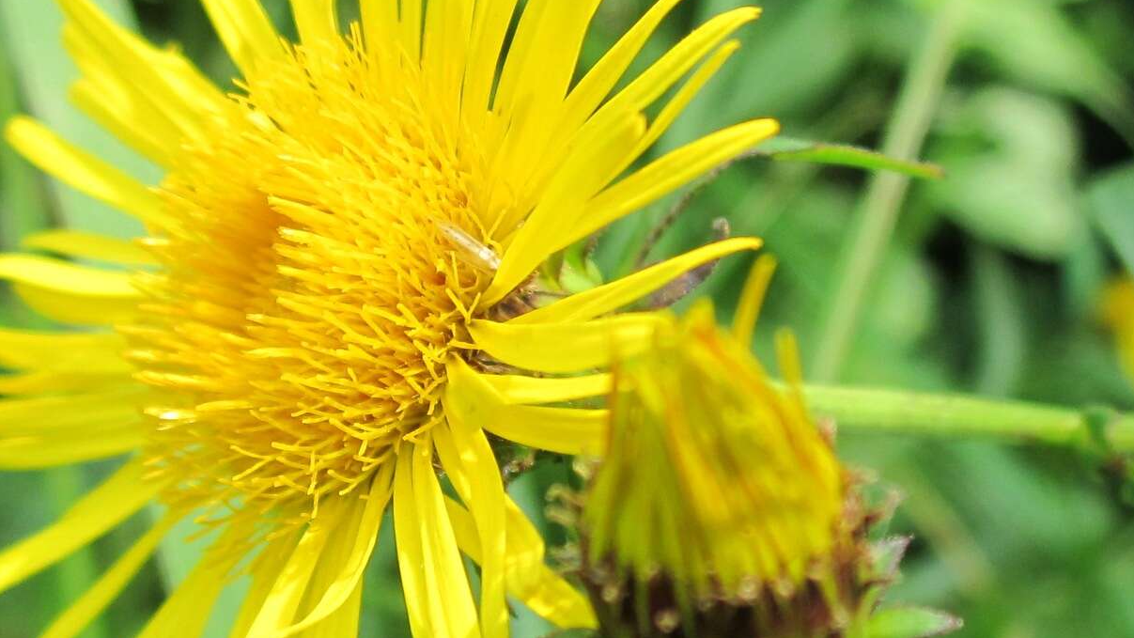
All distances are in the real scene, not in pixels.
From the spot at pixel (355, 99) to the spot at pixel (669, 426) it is 1 in.
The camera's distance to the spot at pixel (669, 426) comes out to 2 in.
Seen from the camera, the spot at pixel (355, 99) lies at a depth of 3 in.
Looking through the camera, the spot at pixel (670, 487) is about 2 in away.
